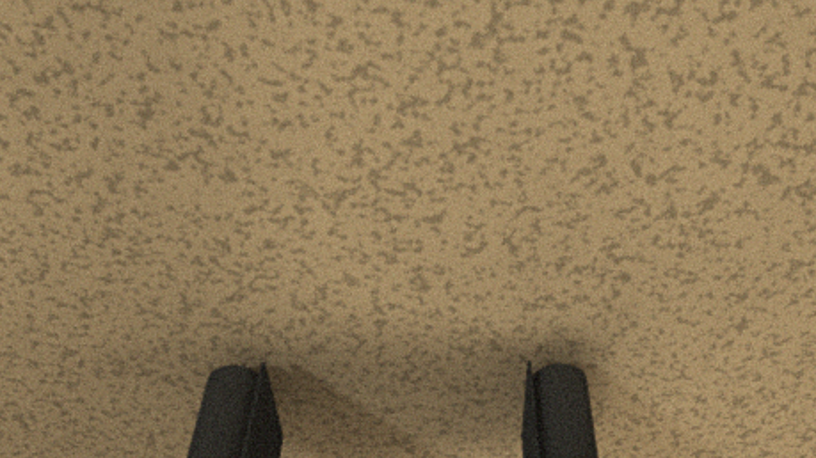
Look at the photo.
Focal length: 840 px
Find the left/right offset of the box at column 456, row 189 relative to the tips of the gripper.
0.010 meters to the right
